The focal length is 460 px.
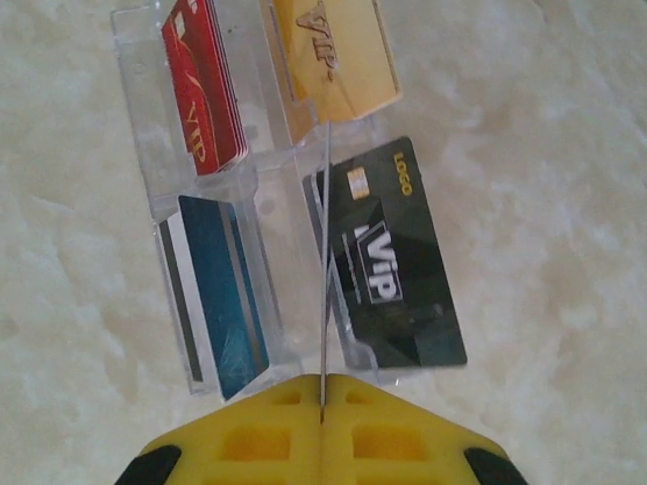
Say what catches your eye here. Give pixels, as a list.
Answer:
- clear plastic pocket sheet (140,90)

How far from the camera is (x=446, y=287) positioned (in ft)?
0.531

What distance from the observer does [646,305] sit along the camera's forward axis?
30.6 centimetres

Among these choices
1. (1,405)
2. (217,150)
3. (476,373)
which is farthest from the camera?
(476,373)

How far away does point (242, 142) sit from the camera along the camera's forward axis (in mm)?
189

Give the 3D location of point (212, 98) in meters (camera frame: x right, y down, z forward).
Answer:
(-0.049, -0.064, 0.199)

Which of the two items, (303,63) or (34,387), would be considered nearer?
(303,63)

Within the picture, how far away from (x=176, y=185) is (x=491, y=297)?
200 mm

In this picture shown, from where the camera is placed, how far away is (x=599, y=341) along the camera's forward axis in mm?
297

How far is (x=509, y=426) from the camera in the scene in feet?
0.920

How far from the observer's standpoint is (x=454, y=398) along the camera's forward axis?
0.903 ft

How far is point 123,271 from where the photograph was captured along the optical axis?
246mm

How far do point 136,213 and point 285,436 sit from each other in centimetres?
21.0

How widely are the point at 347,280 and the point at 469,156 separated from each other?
5.90 inches

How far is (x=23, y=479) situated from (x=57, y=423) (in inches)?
1.18

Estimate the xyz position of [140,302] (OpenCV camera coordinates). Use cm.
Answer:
(-9.9, 3.3, 24.6)

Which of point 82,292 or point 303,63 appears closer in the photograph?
point 303,63

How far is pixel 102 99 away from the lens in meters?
0.252
